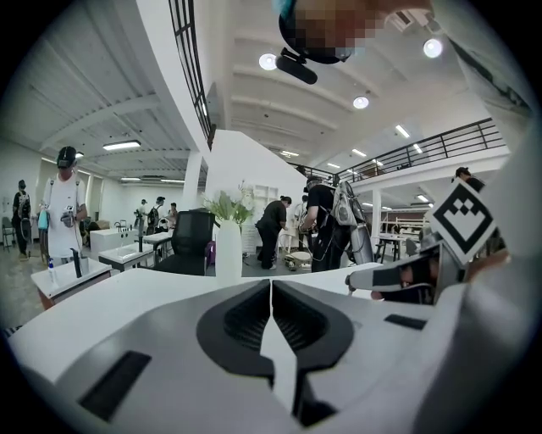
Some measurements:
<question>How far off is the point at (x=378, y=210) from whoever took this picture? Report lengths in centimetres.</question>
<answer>about 396.5 cm</answer>
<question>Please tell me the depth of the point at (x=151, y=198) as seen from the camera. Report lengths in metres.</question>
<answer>about 4.670 m</answer>
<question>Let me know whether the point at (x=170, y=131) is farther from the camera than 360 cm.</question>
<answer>no</answer>
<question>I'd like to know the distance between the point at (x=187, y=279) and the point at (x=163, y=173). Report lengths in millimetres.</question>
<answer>about 6100 mm</answer>
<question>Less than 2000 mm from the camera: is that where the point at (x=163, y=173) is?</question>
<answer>no</answer>
